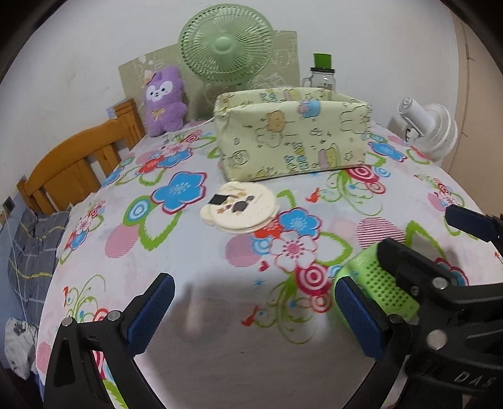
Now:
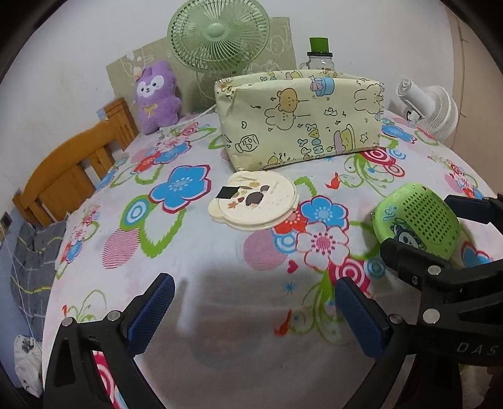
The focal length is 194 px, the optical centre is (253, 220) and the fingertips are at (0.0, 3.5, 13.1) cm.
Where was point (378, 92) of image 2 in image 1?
[364, 113]
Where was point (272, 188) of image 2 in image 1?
[256, 199]
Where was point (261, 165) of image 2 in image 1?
[251, 177]
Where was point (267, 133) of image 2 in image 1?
[257, 149]
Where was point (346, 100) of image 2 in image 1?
[332, 121]
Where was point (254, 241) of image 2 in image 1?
[236, 243]
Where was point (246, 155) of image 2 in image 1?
[238, 168]
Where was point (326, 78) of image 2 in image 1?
[314, 100]
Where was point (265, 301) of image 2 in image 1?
[237, 294]
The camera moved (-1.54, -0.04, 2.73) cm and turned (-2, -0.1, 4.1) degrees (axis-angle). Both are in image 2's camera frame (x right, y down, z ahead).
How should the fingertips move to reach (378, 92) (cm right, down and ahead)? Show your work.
In image 1: (364, 113)
Lens distortion: too large to triangulate
Depth ≈ 15.2 cm
Right of the camera ≈ 14.4 cm
Down from the camera ≈ -14.8 cm
From the fingertips = (right, down, depth) - fingertips = (14.4, -14.8, 15.2) - (0.0, 3.5, 13.1) = (14.4, -18.3, 2.1) cm
Is that point where the fingertips would close? no
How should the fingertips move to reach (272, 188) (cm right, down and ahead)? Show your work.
In image 1: (256, 199)
Lens distortion: small
With the camera's turn undone = (256, 199) rotated by (2, 0.1, -4.1) degrees = (255, 192)
Shift in x = 255 - 272 = -17 px
Pixels from centre = 255 - 253 = 2 px
Depth = (focal length * move right - pixels from centre * move ahead) / shift = (194 * (-1.54) - 2 * 2.73) / (-17) = (-298.76 - 5.46) / (-17) = -304.22 / (-17) = 17.9 cm
Right of the camera = (x - centre x) * depth / focal length = (272 - 253) * 17.9 / 194 = 1.8 cm
Down from the camera = (y - centre y) * depth / focal length = (188 - 220) * 17.9 / 194 = -3.0 cm
From the fingertips = (right, down, depth) - fingertips = (1.8, -3.0, 17.9) - (0.0, 3.5, 13.1) = (1.8, -6.5, 4.8) cm
Is that point where the fingertips would close? no
